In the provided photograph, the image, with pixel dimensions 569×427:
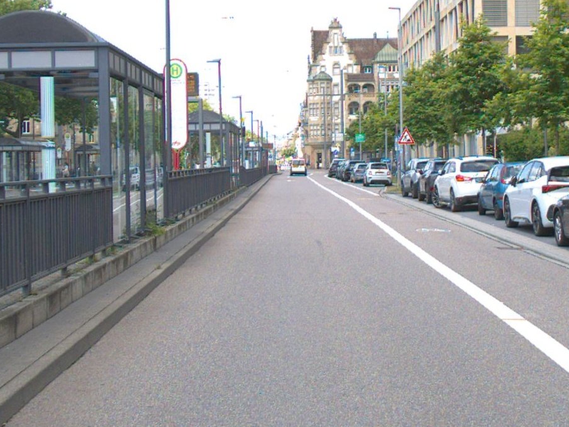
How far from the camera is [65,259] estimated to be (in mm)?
10258

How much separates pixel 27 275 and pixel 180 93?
577 inches

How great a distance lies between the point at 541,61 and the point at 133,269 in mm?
24497

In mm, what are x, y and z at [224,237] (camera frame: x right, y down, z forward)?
(-1224, 464, 20713)

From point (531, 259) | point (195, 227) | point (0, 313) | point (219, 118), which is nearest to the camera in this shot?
point (0, 313)

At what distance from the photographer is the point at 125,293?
11.1 metres

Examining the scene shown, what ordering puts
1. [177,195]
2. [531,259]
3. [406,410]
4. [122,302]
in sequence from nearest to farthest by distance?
[406,410] < [122,302] < [531,259] < [177,195]

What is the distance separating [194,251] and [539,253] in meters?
6.07

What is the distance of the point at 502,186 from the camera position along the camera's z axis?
25719mm

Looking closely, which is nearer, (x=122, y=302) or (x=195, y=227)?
(x=122, y=302)

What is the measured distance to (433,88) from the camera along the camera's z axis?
50088 mm

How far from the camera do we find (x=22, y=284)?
869cm

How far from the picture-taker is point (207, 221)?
78.8ft

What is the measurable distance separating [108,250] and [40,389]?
5.92m

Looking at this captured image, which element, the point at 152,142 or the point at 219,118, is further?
the point at 219,118

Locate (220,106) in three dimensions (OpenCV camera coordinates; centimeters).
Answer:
(-230, -368, 3642)

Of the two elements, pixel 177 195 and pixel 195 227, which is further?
pixel 195 227

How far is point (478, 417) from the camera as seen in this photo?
628 cm

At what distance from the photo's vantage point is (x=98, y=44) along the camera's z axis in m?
13.0

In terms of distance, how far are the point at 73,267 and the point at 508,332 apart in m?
4.45

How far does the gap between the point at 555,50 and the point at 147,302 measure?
27002mm

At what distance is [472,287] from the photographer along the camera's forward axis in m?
12.7

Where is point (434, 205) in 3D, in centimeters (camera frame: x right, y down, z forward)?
(525, -27, 3528)
